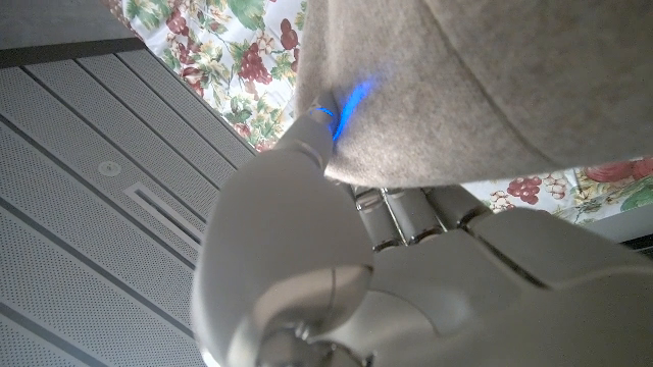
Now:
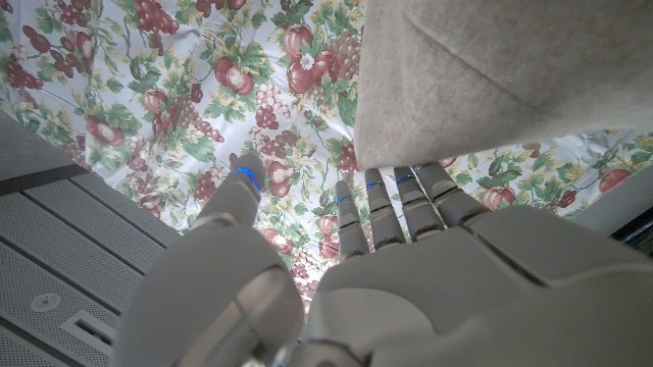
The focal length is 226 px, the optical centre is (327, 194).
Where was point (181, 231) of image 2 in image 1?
[224, 116]
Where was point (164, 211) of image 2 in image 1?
[207, 89]
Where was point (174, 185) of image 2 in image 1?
[218, 57]
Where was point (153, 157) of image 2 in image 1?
[194, 14]
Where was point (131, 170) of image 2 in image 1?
[171, 33]
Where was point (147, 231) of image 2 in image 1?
[190, 122]
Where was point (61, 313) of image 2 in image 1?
[123, 181]
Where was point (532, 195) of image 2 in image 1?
out of view
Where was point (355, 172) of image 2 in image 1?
hidden
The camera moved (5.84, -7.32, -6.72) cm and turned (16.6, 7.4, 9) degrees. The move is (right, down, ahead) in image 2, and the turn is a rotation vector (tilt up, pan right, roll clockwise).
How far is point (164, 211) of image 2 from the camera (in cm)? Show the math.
Same point in image 1: (207, 89)
Lens distortion: small, but non-square pixels can throw off triangulation
Depth ~ 68.6 cm
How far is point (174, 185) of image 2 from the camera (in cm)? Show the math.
Same point in image 1: (218, 57)
Lens distortion: small, but non-square pixels can throw off triangulation
Depth ~ 66.7 cm
